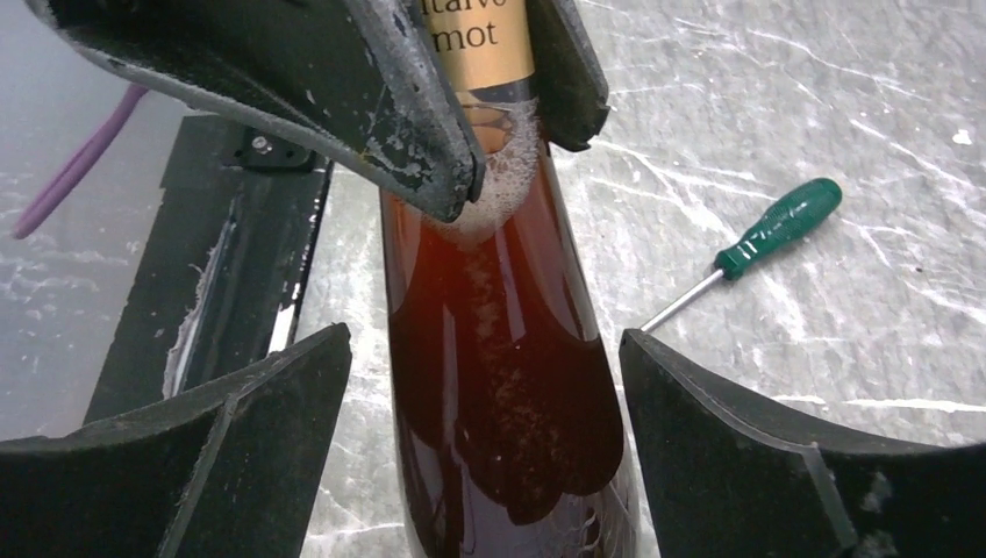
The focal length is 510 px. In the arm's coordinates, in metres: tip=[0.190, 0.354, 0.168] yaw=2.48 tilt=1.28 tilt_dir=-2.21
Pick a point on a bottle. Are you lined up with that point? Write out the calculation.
Bottle: at (519, 488)
Going straight down, the gripper lands at: (482, 339)
Gap right in the picture ≈ 0.011 m
Gap up in the picture ≈ -0.041 m
Picture right, in the arm's axes = (cos(yaw), sin(yaw)) = (cos(2.48), sin(2.48)) = (-0.789, 0.614)
Picture up, in the arm's axes = (-sin(yaw), cos(yaw)) = (-0.614, -0.789)
Move = gap right * picture right + gap up * picture up = 0.011 * (-0.789, 0.614) + (-0.041) * (-0.614, -0.789) = (0.016, 0.039) m
Target = tip + move = (0.190, 0.354) + (0.016, 0.039) = (0.206, 0.393) m
Length of the move = sqrt(0.016^2 + 0.039^2) = 0.042 m
Lined up (within 0.02 m)? 0.042 >= 0.02, so no
